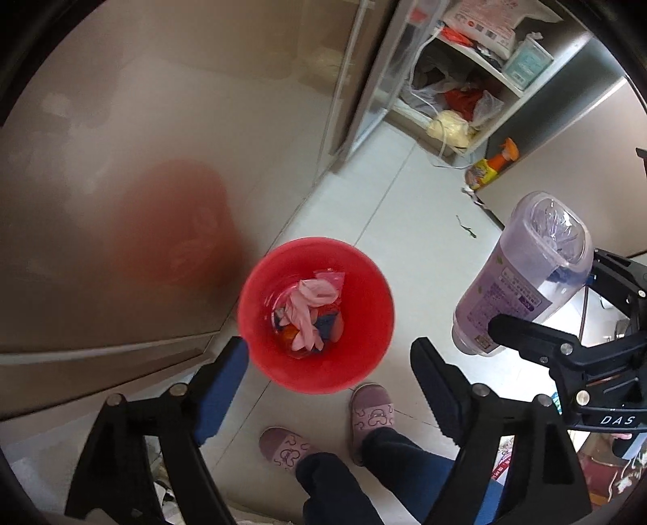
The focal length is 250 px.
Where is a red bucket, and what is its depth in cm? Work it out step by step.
Position in the image: (342, 365)
Opposite edges: (287, 243), (346, 387)
Apparent span = sqrt((346 - 287)^2 + (387 - 243)^2) = 156 px
Real span: about 21.1 cm
Distance = focal length * real span / apparent span = 250 * 21.1 / 156 = 33.8 cm
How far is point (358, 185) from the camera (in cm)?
62.7
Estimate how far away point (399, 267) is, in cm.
60.1
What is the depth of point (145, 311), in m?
0.174
